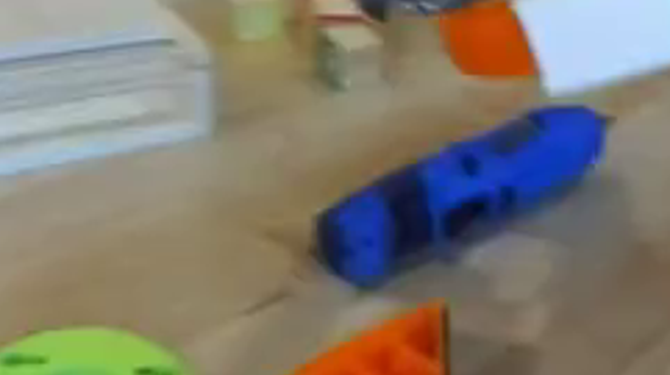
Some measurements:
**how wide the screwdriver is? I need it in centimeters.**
5.0

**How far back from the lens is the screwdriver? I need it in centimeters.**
51.2

